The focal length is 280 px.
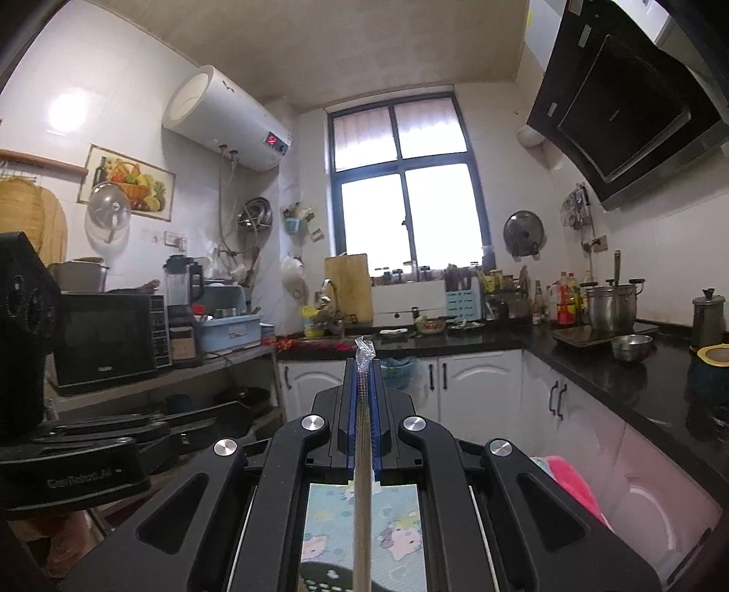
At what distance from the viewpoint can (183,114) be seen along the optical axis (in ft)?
3.137

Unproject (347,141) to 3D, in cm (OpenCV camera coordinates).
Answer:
(-12.4, -133.3, 211.1)

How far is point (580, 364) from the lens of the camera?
0.591 metres

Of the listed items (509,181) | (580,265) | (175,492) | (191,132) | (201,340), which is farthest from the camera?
(509,181)

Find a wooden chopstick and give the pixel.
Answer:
(361,491)

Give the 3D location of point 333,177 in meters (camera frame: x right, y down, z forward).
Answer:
(-0.226, -0.971, 2.093)

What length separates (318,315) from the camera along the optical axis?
1790 mm

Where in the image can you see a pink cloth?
(574, 487)

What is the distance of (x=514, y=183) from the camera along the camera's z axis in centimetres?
161.7

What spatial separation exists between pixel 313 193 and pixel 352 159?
45.6 centimetres

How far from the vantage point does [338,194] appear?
209.5 centimetres

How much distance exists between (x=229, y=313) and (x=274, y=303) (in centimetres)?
50.7

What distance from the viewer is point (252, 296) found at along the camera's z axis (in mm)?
1768

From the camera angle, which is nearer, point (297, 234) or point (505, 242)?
point (505, 242)

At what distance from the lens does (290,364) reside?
4.719 feet

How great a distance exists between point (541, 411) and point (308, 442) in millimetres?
1125

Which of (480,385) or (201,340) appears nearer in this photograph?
(201,340)

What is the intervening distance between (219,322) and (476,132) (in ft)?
6.931

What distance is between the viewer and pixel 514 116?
1.580m
